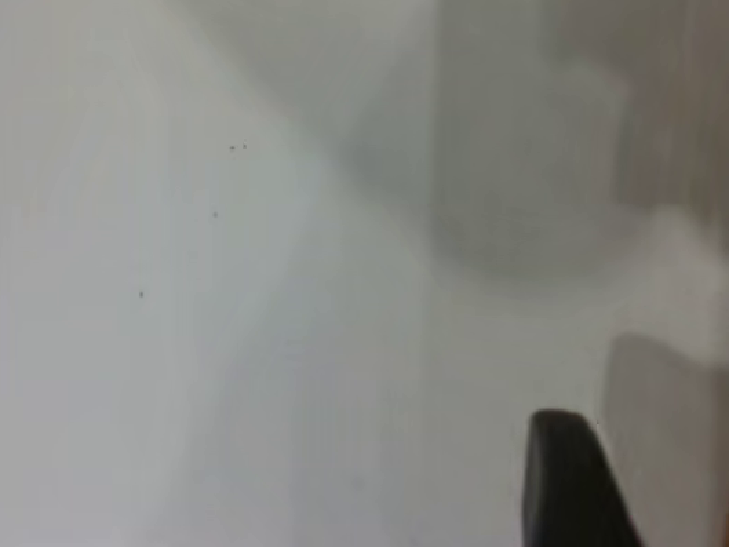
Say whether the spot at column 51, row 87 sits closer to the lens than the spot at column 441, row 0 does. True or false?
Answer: False
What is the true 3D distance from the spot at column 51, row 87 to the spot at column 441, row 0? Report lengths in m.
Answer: I'd say 0.141 meters.
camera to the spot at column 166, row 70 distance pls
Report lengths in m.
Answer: 0.264 meters or so.
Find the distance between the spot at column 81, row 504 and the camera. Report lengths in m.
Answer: I'd estimate 0.297 meters.
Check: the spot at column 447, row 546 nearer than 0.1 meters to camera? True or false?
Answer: False
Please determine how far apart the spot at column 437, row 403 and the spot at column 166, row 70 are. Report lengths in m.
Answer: Roughly 0.132 meters in a straight line.
